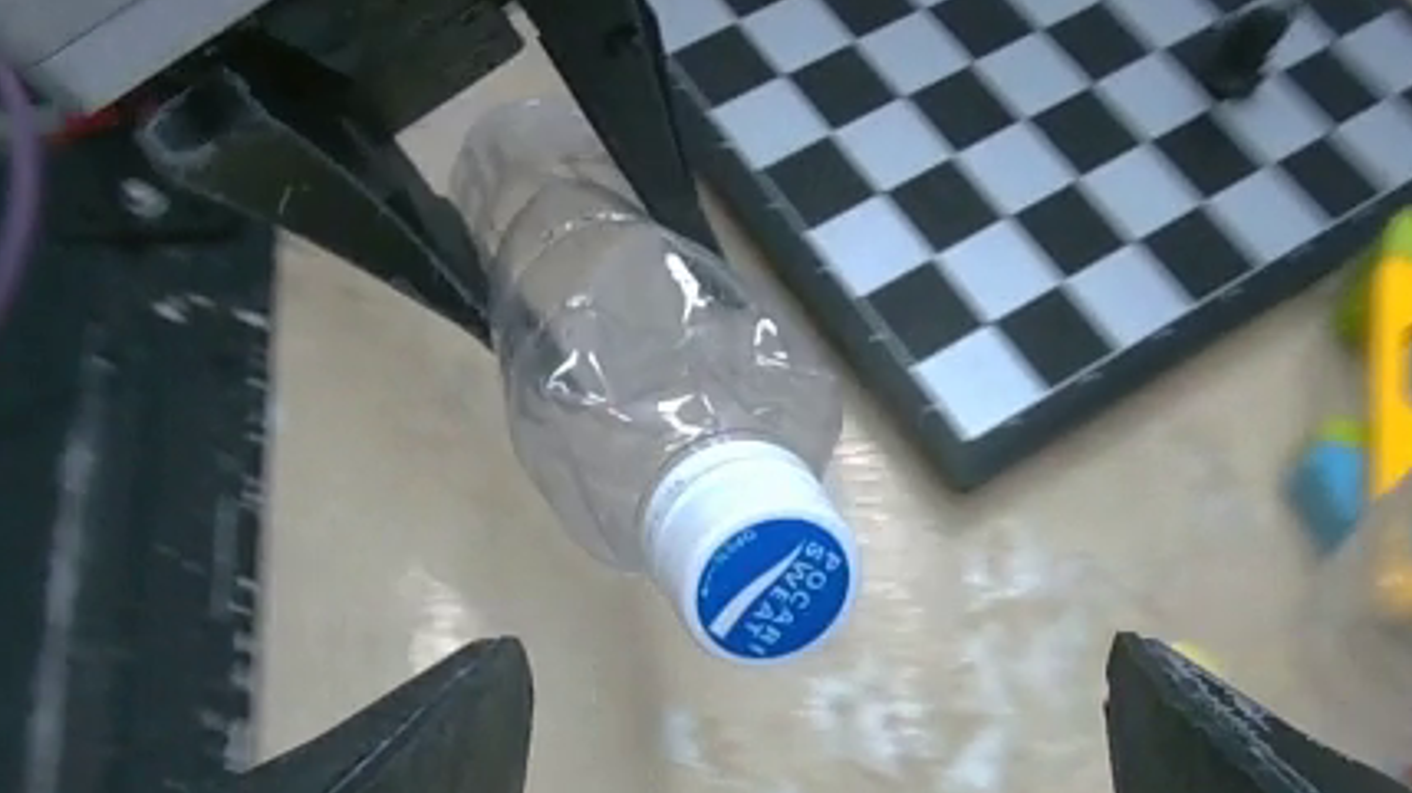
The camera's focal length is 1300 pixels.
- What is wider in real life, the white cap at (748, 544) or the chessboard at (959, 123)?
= chessboard
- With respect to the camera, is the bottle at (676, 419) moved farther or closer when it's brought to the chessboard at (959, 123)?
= farther
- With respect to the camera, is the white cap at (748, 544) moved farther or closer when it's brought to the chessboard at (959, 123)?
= farther
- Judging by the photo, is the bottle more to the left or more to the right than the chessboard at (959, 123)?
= left
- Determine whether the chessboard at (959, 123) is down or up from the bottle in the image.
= up
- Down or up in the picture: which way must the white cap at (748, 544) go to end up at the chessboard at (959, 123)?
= up
